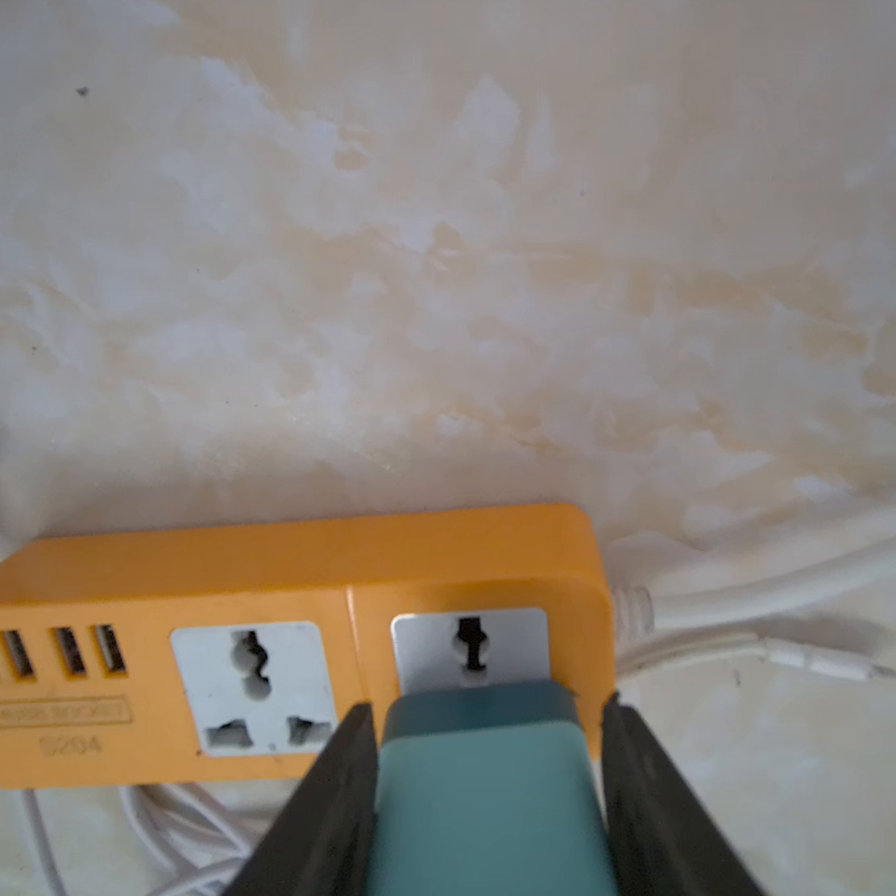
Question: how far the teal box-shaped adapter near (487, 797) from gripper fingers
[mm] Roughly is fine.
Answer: 16 mm

